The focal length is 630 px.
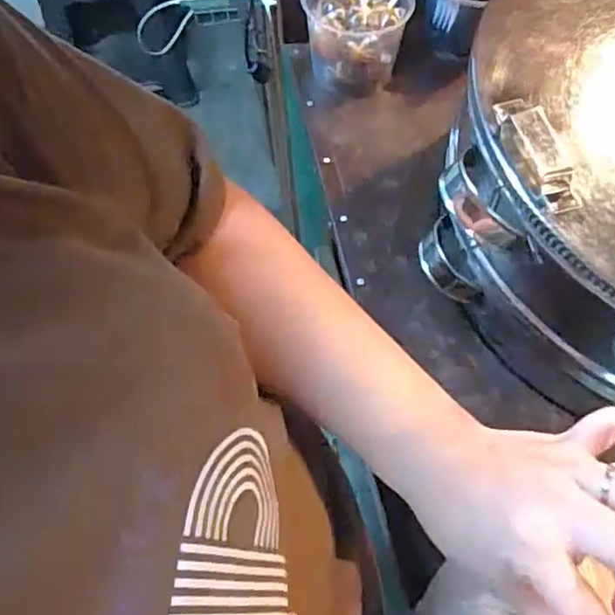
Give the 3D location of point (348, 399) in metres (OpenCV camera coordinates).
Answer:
(0.024, 0.044, 0.356)

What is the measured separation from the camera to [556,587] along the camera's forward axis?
28.8cm

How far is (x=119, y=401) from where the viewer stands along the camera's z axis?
20.9cm

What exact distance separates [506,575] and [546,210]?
0.19 meters

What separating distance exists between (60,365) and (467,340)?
1.343ft

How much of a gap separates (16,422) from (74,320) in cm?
3.3

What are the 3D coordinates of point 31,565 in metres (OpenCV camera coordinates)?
(-0.070, 0.063, 0.189)

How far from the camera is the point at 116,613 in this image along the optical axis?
201mm

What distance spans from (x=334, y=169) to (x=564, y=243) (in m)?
0.32

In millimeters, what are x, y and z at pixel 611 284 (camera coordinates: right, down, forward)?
(175, -16, 351)

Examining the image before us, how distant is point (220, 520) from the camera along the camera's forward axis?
0.23 meters

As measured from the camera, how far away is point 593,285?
1.182 feet

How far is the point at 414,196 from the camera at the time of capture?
599 mm

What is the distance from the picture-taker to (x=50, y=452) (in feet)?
0.63

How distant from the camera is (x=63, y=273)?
0.21 m

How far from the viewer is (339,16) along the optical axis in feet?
2.04
